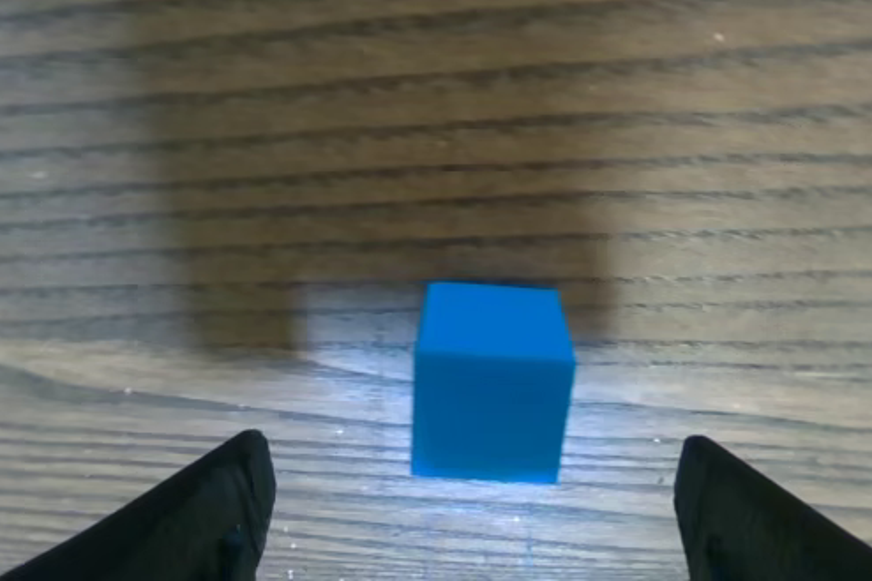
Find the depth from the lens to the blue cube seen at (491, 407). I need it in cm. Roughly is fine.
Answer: 9 centimeters.
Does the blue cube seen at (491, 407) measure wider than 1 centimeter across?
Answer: Yes.
